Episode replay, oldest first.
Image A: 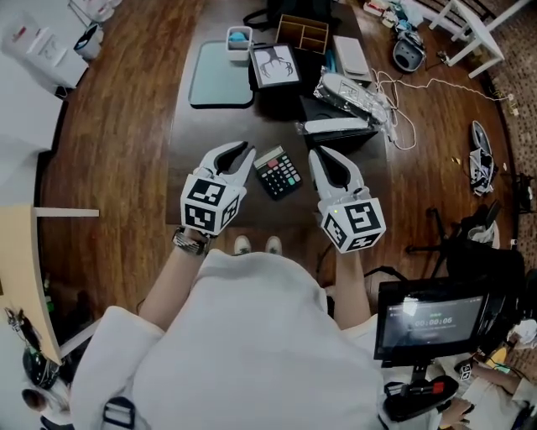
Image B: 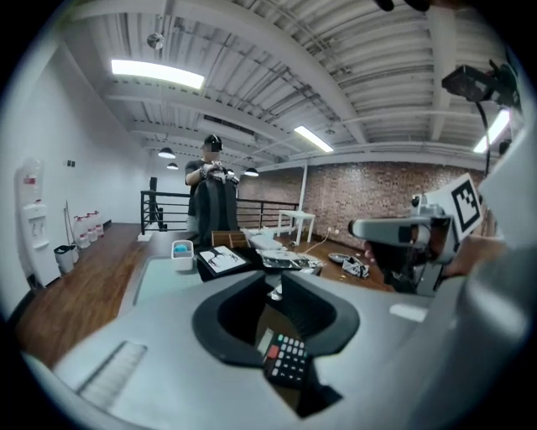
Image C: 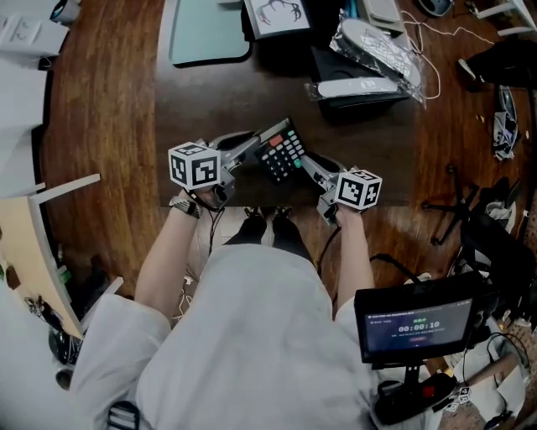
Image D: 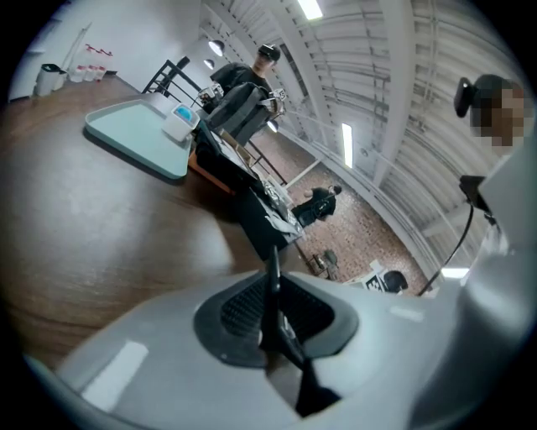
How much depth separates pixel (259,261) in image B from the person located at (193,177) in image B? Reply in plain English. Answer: The extra depth of the person located at (193,177) in image B over pixel (259,261) in image B is 1.3 feet.
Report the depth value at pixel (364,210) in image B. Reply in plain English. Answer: Seen from the camera, pixel (364,210) in image B lies at a depth of 9.4 feet.
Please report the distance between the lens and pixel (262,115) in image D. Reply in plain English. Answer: Judging by eye, pixel (262,115) in image D is 2.1 feet from the camera.
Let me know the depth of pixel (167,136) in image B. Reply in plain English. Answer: Relative to the camera, pixel (167,136) in image B sits at a depth of 9.1 feet.
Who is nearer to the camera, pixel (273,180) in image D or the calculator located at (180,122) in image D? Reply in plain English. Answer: From the camera's viewpoint, the closer of pixel (273,180) in image D and the calculator located at (180,122) in image D is the calculator located at (180,122) in image D.
